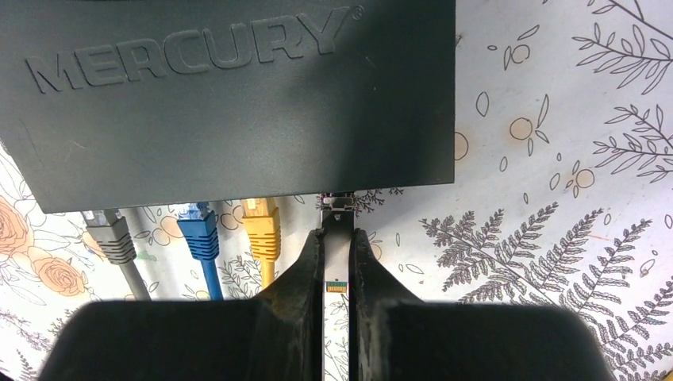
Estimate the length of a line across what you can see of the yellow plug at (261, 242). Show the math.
Actual size ≈ 1.2 cm
Edges: (251, 244), (280, 241)
Apparent size = √((280 − 251)² + (244 − 241)²) = 29 px
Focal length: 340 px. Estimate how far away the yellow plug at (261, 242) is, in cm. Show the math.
Distance = focal length × actual size ÷ apparent size = 340 × 1.2 ÷ 29 = 14.1 cm
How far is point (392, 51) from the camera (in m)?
0.097
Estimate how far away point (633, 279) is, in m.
0.150
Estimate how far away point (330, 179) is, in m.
0.113
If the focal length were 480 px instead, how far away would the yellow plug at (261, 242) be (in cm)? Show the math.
Distance = focal length × actual size ÷ apparent size = 480 × 1.2 ÷ 29 = 19.9 cm
